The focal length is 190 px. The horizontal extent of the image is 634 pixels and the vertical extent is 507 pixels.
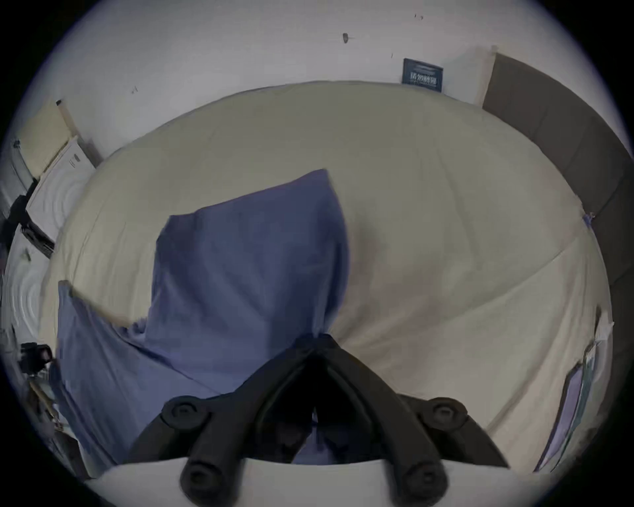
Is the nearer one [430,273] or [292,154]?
[430,273]

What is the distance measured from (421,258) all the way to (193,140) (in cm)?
44.9

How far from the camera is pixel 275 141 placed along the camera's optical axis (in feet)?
0.752

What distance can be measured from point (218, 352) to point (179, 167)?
29.4 cm

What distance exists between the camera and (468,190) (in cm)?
15.8

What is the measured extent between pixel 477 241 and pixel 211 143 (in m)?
0.414

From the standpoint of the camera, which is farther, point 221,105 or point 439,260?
point 221,105

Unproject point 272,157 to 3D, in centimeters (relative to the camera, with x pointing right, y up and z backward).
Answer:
(-5.6, 12.2, -21.2)

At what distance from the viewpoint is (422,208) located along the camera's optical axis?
163mm

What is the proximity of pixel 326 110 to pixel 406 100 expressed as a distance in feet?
0.767

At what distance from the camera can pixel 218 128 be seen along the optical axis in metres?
0.299

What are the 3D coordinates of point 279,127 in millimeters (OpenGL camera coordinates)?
(-60, 204, -254)

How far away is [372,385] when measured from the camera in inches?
2.41

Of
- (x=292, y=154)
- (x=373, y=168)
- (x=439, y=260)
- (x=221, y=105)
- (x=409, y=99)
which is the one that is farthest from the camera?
(x=221, y=105)

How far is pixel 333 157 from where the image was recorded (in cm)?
19.7

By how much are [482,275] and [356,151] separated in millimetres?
196

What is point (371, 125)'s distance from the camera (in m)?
0.233

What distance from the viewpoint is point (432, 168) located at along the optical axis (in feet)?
0.573

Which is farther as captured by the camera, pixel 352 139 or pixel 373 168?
pixel 352 139

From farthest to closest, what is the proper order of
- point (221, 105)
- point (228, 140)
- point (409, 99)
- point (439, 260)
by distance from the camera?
point (221, 105) → point (409, 99) → point (228, 140) → point (439, 260)

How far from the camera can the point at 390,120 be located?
24.5 centimetres

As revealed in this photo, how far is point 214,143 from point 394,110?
0.342 metres

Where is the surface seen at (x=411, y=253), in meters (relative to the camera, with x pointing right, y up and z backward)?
(0.089, 0.000, -0.163)
